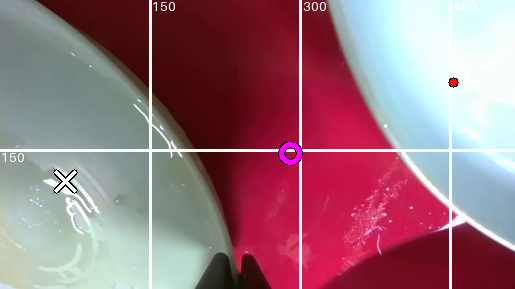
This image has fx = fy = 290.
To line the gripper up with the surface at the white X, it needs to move 62 millimeters to the left.
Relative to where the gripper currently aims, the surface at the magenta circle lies 18 millimeters to the right and 36 millimeters up.
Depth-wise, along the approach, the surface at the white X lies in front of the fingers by 23 millimeters.
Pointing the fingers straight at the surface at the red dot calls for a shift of 54 millimeters to the right and 59 millimeters up.
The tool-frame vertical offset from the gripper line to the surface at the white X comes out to 19 millimeters up.
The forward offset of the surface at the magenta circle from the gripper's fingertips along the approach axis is 11 millimeters.
